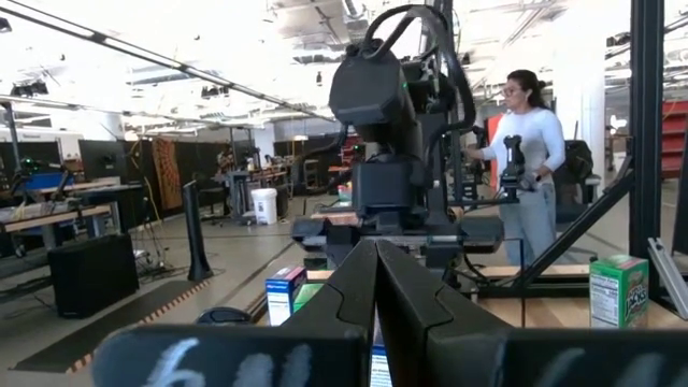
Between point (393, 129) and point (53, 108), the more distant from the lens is point (53, 108).
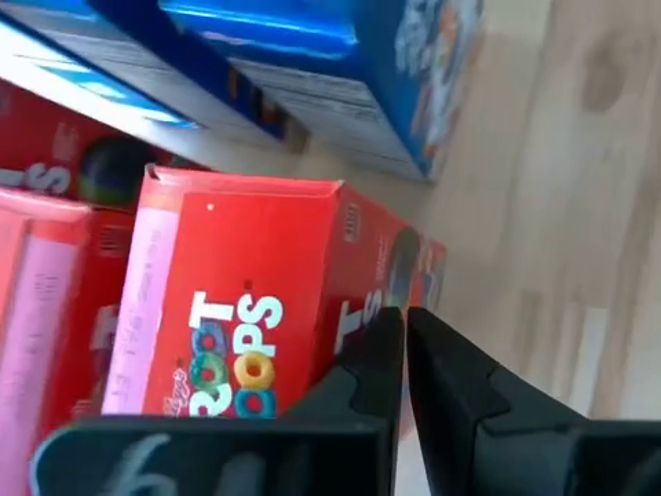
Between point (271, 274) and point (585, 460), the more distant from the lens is point (271, 274).
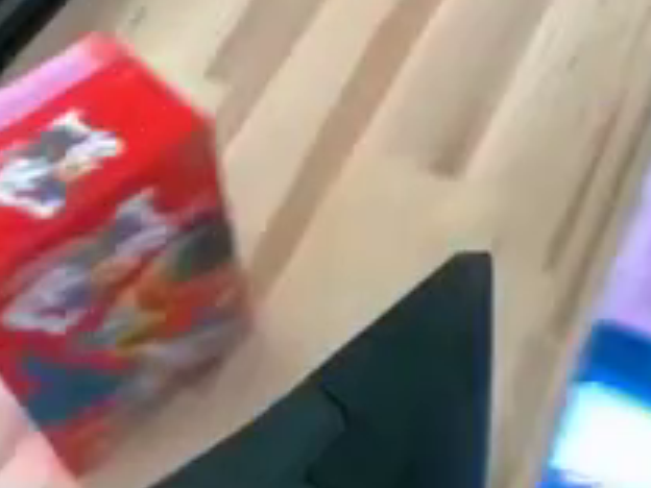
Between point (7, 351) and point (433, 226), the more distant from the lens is point (433, 226).
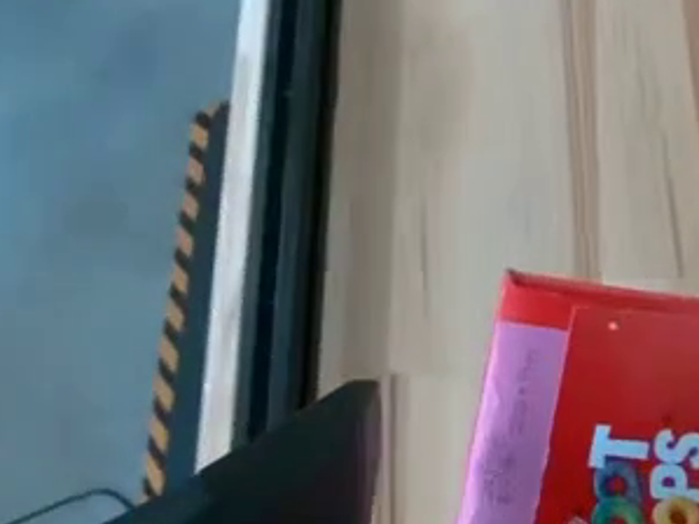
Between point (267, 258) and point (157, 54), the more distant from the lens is point (157, 54).
